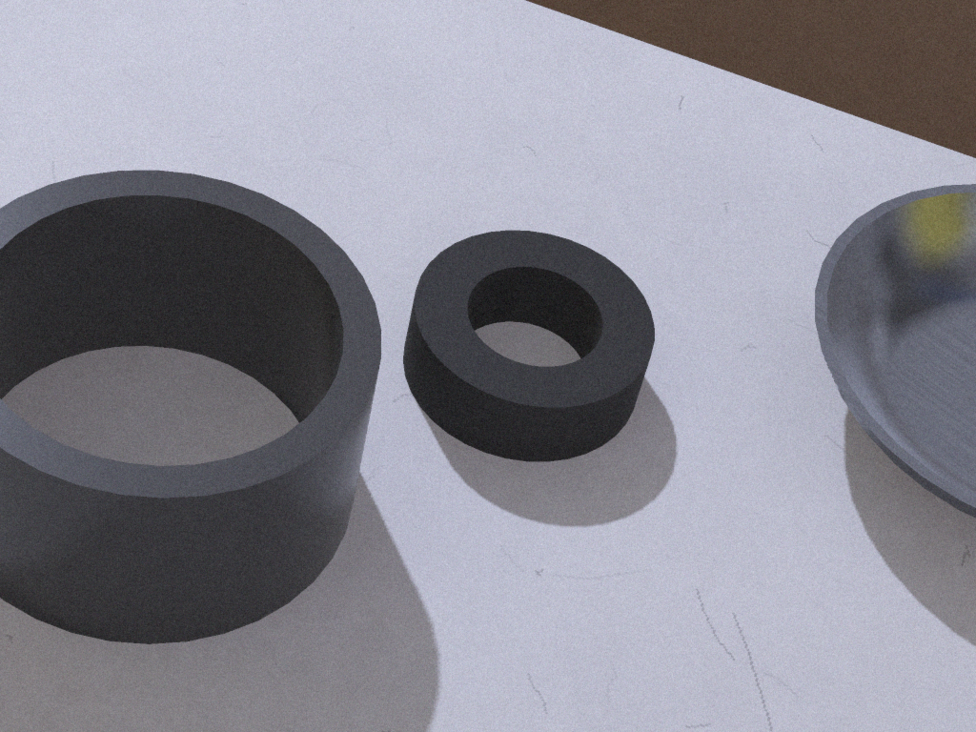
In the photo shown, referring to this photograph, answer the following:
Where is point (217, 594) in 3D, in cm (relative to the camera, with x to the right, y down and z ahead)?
(-5.5, 4.6, 45.2)

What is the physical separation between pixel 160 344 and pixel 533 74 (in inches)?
5.77

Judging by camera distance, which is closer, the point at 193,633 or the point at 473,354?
the point at 193,633

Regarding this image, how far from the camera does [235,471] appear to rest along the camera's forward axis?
43.2 centimetres

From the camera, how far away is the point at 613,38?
0.62 metres

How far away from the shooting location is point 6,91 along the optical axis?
566mm

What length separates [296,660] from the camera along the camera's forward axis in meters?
0.46

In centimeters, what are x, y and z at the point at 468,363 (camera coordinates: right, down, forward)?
(-0.4, -0.1, 50.2)

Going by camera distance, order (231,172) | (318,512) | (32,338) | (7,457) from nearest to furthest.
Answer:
1. (7,457)
2. (318,512)
3. (32,338)
4. (231,172)

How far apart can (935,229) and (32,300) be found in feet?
0.74

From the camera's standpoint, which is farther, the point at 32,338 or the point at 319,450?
the point at 32,338

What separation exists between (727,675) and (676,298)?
113 mm

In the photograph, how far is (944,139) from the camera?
3.250 feet

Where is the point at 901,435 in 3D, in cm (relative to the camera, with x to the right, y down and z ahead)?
(9.8, 1.6, 52.7)

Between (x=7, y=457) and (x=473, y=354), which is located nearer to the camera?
(x=7, y=457)

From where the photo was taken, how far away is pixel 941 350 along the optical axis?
552 mm

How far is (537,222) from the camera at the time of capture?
22.26 inches

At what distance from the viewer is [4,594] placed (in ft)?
1.50

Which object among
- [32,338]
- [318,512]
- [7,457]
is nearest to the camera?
[7,457]

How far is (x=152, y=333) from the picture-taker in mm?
512

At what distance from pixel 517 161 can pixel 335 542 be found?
142 millimetres

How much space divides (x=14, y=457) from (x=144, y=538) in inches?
1.16

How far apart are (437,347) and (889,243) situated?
0.13 m
